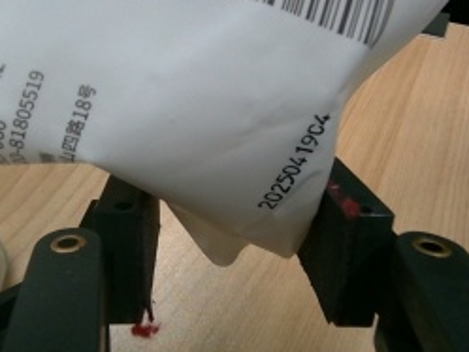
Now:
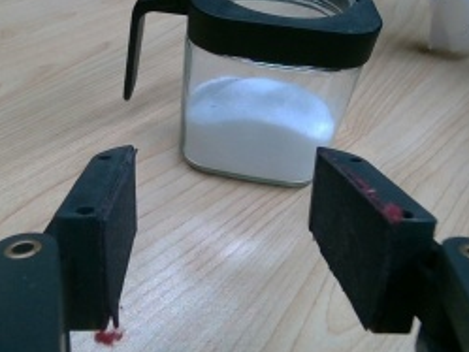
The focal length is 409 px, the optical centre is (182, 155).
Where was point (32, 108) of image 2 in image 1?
out of view
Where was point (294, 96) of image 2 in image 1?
out of view
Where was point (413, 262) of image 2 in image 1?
on the gripper
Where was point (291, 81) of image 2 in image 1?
out of view
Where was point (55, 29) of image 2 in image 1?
out of view
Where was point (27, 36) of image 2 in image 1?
out of view
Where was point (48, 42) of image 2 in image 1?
out of view
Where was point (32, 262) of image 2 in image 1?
on the gripper
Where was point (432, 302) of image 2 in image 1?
on the gripper
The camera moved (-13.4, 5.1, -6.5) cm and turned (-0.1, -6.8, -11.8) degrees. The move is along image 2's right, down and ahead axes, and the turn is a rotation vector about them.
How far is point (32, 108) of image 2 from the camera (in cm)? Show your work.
In image 1: out of view, so can't triangulate
Estimated depth ≈ 23.2 cm
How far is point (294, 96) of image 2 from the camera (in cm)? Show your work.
In image 1: out of view, so can't triangulate
Estimated depth ≈ 16.4 cm
